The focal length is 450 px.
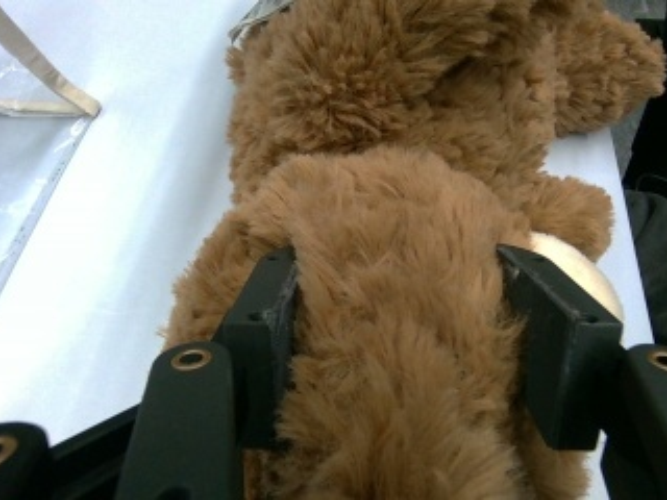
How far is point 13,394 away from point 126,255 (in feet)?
0.25

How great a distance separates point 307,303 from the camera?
0.295 feet

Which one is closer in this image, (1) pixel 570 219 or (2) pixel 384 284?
(2) pixel 384 284

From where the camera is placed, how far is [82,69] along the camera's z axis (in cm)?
30.6

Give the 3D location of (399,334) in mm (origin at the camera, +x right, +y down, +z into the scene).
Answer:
(12, 16, 84)

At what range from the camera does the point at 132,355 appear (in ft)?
0.69

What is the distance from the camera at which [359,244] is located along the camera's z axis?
0.10 meters

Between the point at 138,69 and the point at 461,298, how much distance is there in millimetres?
291

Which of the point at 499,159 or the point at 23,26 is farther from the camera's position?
the point at 23,26

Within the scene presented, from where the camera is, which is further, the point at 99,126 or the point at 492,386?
the point at 99,126

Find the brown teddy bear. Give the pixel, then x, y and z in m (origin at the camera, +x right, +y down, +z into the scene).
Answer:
(388, 259), at (0.012, 0.002, 0.094)

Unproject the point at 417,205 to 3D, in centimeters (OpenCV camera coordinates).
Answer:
(2.0, -1.1, 10.8)

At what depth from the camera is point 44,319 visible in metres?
0.22

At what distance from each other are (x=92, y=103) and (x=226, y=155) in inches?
3.66

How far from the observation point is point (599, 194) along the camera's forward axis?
0.18 meters

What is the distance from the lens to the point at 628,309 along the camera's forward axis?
19.5 centimetres

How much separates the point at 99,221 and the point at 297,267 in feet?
0.63

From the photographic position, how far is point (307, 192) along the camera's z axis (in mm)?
120
